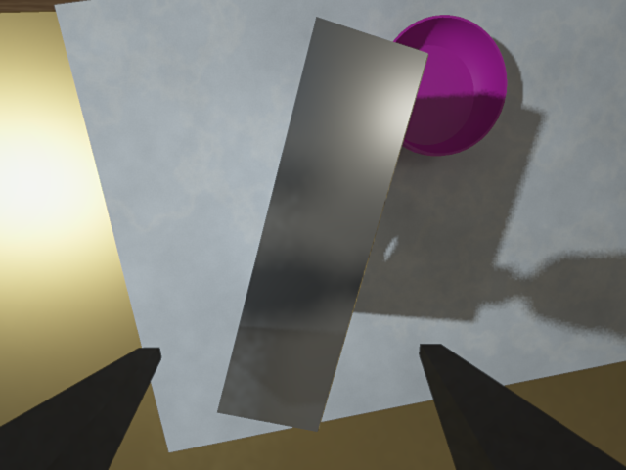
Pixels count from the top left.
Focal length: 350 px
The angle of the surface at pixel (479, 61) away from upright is 25 degrees.
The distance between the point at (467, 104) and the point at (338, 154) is 188 mm.
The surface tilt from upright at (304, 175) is 90 degrees.
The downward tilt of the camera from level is 80 degrees.
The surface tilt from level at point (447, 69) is 0 degrees.
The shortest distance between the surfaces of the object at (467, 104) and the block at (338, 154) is 13 mm.
